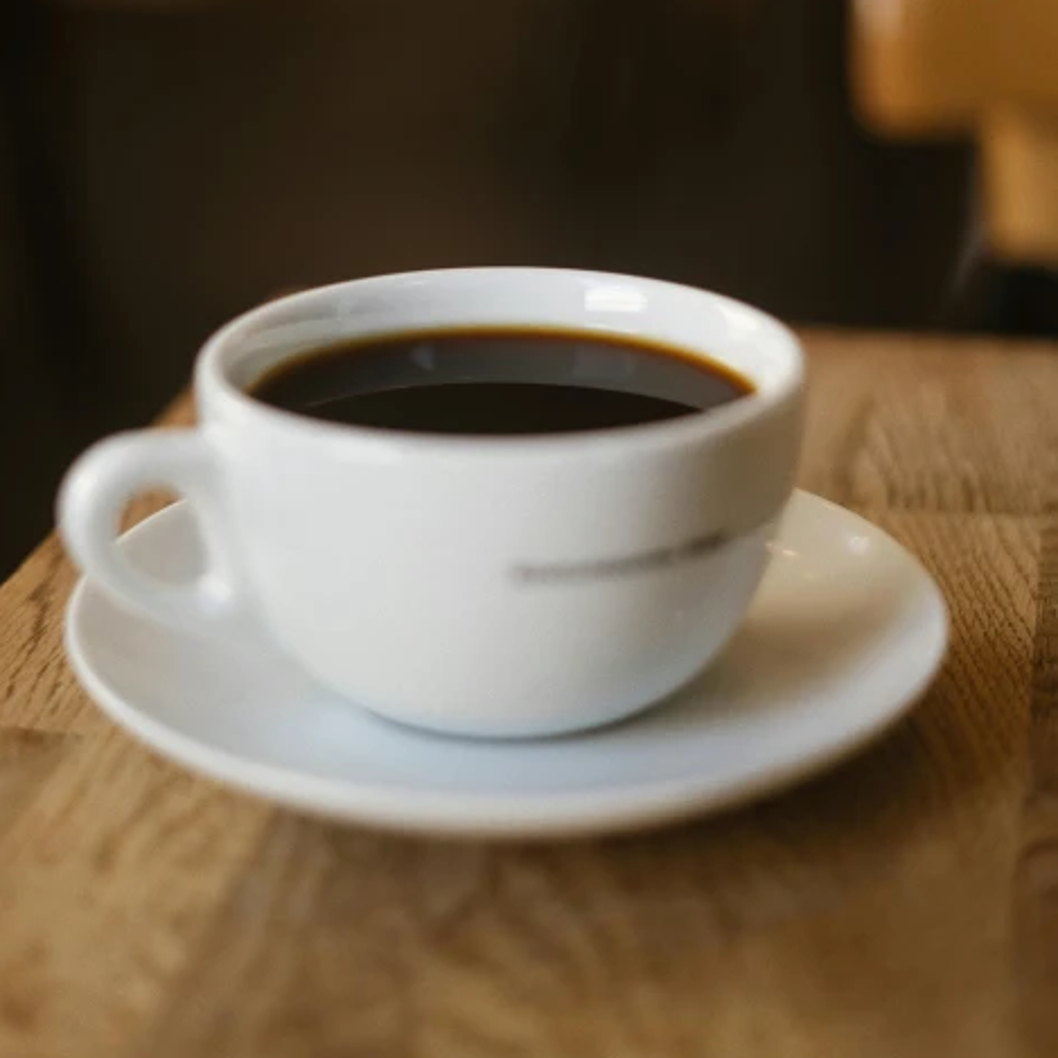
the white saucer at (607, 779) or the black coffee at (497, 382) larger:
the white saucer
the white coffee cup at (468, 513) long side:
12 centimeters
Euclidean distance the white coffee cup at (468, 513) to the black coffee at (497, 382):
7 centimeters
direct distance the cup rim at (506, 445)–the white saucer at (607, 779):
6 centimeters
the cup rim at (506, 445) end-to-end length:
10 centimeters
